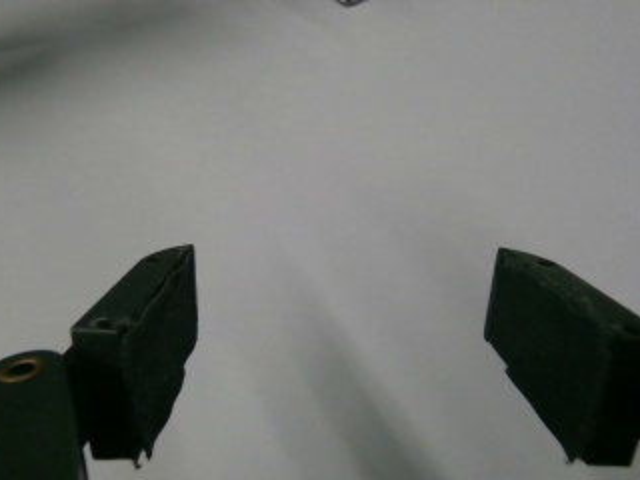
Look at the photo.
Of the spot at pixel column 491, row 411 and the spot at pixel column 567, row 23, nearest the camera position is the spot at pixel column 491, row 411.
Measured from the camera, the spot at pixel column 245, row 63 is 0.308m away.
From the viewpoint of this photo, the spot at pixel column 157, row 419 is 0.075m away.
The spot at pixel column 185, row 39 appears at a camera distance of 0.340m.
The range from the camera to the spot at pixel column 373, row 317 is 0.179m.
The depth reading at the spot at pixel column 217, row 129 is 0.266m.
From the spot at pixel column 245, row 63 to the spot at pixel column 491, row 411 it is 0.267m.
